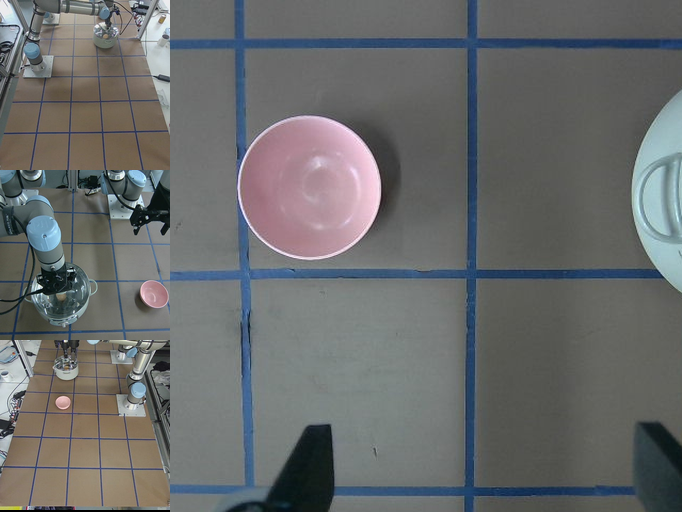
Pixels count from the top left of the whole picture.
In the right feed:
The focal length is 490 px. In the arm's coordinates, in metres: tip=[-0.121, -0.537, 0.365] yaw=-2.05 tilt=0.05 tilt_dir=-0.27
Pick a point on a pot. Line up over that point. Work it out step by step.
Pot: pixel (668, 202)
Where the gripper would land: (457, 294)
Offset right in the image ≈ 0.173 m
Offset up in the image ≈ 0.089 m
Image right, in the arm's axes = (cos(yaw), sin(yaw)) = (cos(-2.05), sin(-2.05)) = (-0.461, -0.887)
Image up, in the arm's axes = (-sin(yaw), cos(yaw)) = (0.887, -0.461)
Move = offset right × image right + offset up × image up = 0.173 × (-0.461, -0.887) + 0.089 × (0.887, -0.461) = (-0.001, -0.194) m
New position = tip + move = (-0.121, -0.537) + (-0.001, -0.194) = (-0.122, -0.731) m
Length of the move = √((-0.001)² + (-0.194)²) = 0.194 m
Lined up before moving (within 0.02 m)? 0.194 ≥ 0.02, so no
